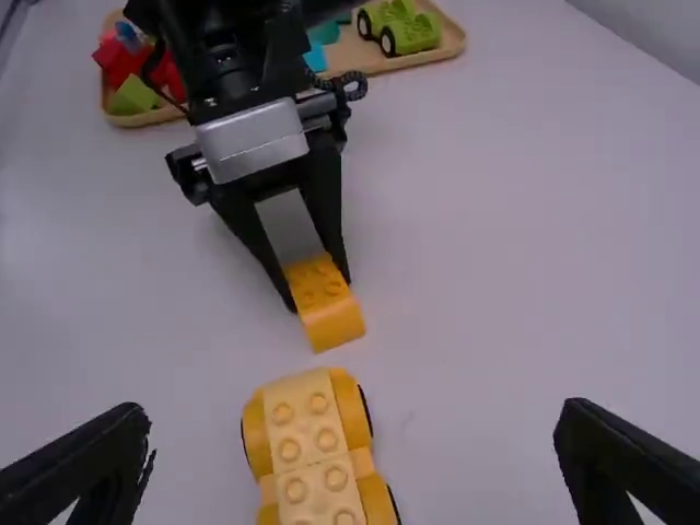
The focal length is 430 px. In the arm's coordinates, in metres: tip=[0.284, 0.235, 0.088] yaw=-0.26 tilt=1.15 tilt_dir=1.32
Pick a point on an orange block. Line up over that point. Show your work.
Orange block: pixel (326, 303)
Spot straight below the gripper: (363, 506)
Gap right in the image ≈ -0.020 m
Gap up in the image ≈ 0.104 m
Image right, in the arm's axes = (cos(yaw), sin(yaw)) = (cos(-0.26), sin(-0.26)) = (0.966, -0.257)
Image up, in the arm's axes = (-sin(yaw), cos(yaw)) = (0.257, 0.966)
Move = gap right * image right + gap up * image up = -0.020 * (0.966, -0.257) + 0.104 * (0.257, 0.966) = (0.007, 0.106) m
New position = tip + move = (0.284, 0.235) + (0.007, 0.106) = (0.291, 0.341) m
Length of the move = sqrt(0.007^2 + 0.106^2) = 0.106 m
Already lined up (within 0.02 m)? 0.106 >= 0.02, so no
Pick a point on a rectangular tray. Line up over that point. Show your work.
Rectangular tray: pixel (351, 54)
Spot straight below the gripper: (363, 506)
Gap right in the image ≈ -0.005 m
Gap up in the image ≈ 0.433 m
Image right, in the arm's axes = (cos(yaw), sin(yaw)) = (cos(-0.26), sin(-0.26)) = (0.966, -0.257)
Image up, in the arm's axes = (-sin(yaw), cos(yaw)) = (0.257, 0.966)
Move = gap right * image right + gap up * image up = -0.005 * (0.966, -0.257) + 0.433 * (0.257, 0.966) = (0.106, 0.420) m
New position = tip + move = (0.284, 0.235) + (0.106, 0.420) = (0.390, 0.655) m
Length of the move = sqrt(0.106^2 + 0.420^2) = 0.433 m
Already lined up (within 0.02 m)? 0.433 >= 0.02, so no
